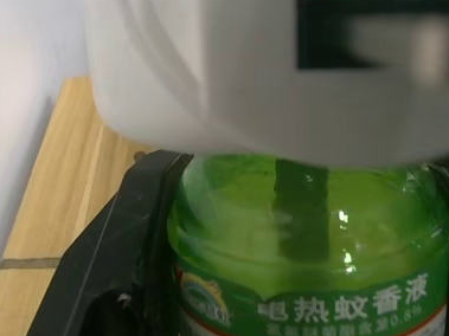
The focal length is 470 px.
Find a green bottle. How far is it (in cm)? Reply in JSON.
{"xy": [310, 269], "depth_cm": 5.7}
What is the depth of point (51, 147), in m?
0.404
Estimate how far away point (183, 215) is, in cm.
6.7
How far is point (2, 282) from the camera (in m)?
0.307
